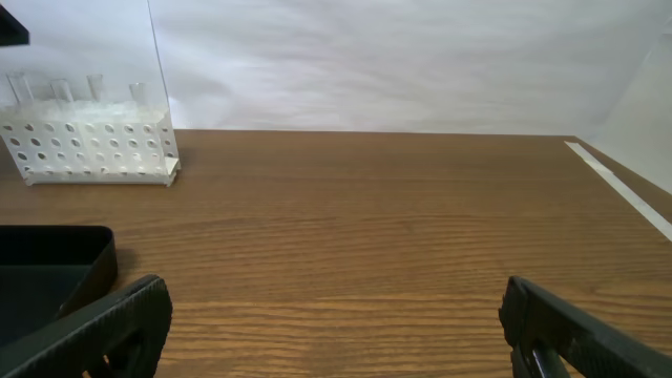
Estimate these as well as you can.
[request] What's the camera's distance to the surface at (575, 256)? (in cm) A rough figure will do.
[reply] about 38 cm
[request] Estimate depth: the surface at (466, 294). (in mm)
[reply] about 323 mm
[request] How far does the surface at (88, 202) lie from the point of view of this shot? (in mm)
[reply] about 406 mm
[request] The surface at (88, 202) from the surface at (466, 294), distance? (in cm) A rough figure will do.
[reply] about 44 cm
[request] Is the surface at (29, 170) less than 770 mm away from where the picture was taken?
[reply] yes
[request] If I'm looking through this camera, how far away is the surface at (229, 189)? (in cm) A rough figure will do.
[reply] about 45 cm
